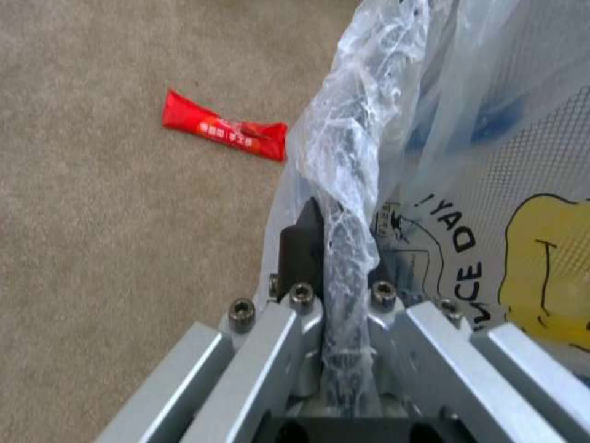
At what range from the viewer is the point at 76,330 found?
0.37 m

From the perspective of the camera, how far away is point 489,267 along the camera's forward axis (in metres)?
0.23

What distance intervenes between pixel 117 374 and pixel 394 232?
355 millimetres

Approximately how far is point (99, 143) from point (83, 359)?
24.9 cm

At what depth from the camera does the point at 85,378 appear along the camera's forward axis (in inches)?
14.11

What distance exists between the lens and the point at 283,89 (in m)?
0.65

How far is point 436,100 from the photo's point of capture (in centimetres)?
19.6

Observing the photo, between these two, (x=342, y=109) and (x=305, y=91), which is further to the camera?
(x=305, y=91)

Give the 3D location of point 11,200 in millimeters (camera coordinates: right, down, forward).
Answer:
(-387, -21, 401)

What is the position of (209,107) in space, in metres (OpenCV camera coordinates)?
(-0.165, -0.162, 0.565)

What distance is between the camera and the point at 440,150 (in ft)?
0.72

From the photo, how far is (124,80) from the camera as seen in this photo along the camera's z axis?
0.53 m

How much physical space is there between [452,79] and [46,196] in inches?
19.96

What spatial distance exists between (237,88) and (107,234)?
0.32 m

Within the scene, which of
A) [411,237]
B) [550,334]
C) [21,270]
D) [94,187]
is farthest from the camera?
[94,187]

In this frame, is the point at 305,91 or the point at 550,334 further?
the point at 305,91

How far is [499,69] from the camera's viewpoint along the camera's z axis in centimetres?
18.1

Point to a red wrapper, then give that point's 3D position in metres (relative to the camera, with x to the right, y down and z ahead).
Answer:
[224, 127], at (-0.125, -0.124, 0.524)
